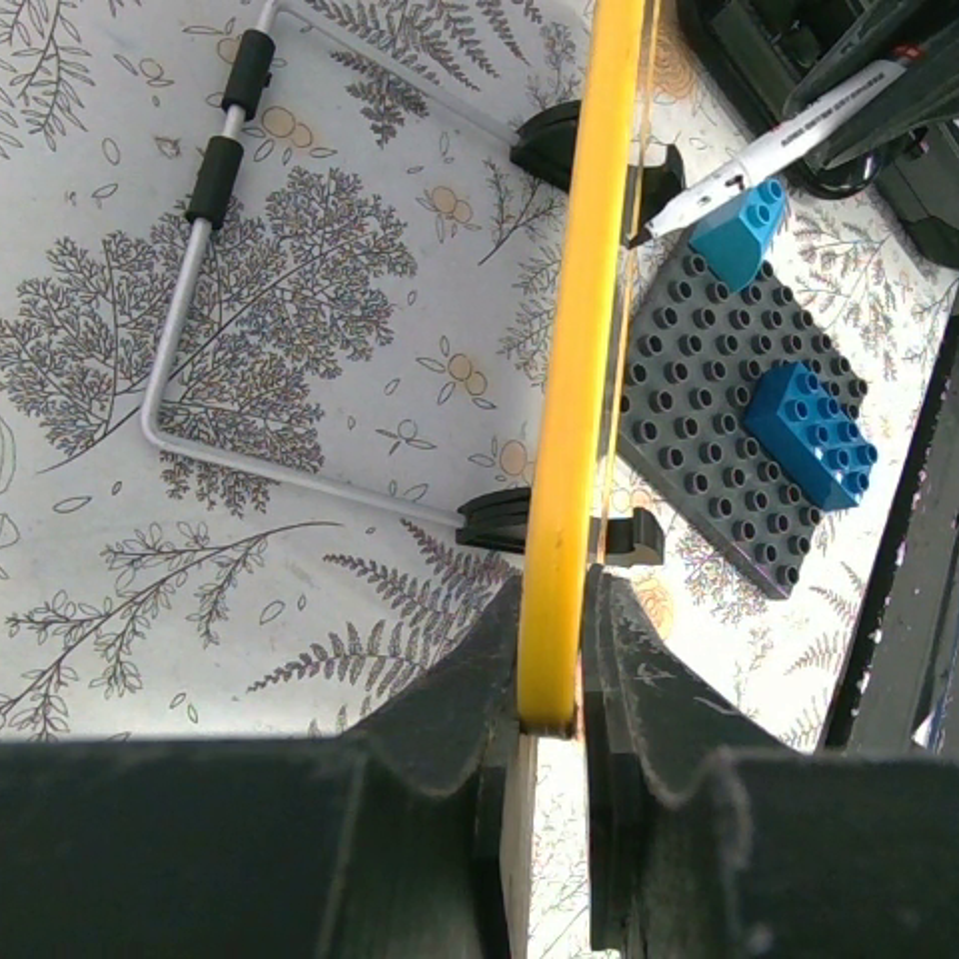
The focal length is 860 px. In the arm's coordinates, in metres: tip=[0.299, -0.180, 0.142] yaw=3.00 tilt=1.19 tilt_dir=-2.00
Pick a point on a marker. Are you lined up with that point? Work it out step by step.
Marker: at (798, 134)
Where the gripper would land if lowered straight down: (312, 631)
Gap right in the image ~ 0.073 m
Gap up in the image ~ 0.124 m
Image right, in the arm's axes = (cos(yaw), sin(yaw)) = (cos(3.00), sin(3.00)) = (-0.990, 0.141)
Image up, in the arm's axes = (-sin(yaw), cos(yaw)) = (-0.141, -0.990)
Move = gap right * image right + gap up * image up = 0.073 * (-0.990, 0.141) + 0.124 * (-0.141, -0.990) = (-0.090, -0.112) m
New position = tip + move = (0.299, -0.180) + (-0.090, -0.112) = (0.209, -0.292) m
Distance to move = sqrt((-0.090)**2 + (-0.112)**2) = 0.144 m
Lined up (within 0.02 m)? 0.144 >= 0.02, so no
